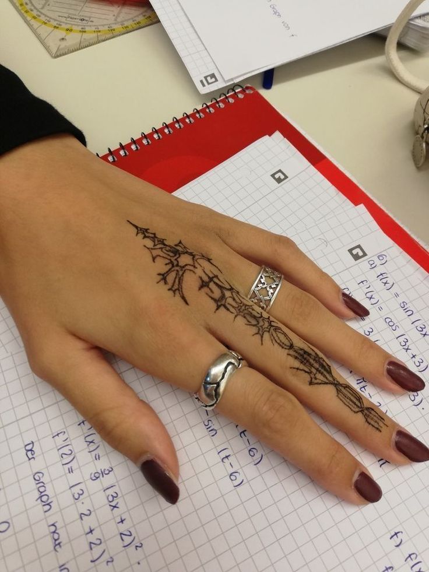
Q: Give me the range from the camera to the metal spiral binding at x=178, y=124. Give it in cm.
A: Roughly 29.4 cm from the viewpoint.
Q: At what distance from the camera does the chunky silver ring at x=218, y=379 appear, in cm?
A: I'd say 21.9 cm.
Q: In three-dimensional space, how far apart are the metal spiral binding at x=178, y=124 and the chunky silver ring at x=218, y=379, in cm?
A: Roughly 14.0 cm in a straight line.
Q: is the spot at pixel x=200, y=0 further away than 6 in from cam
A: yep
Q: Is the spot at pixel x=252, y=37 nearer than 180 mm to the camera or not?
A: nope
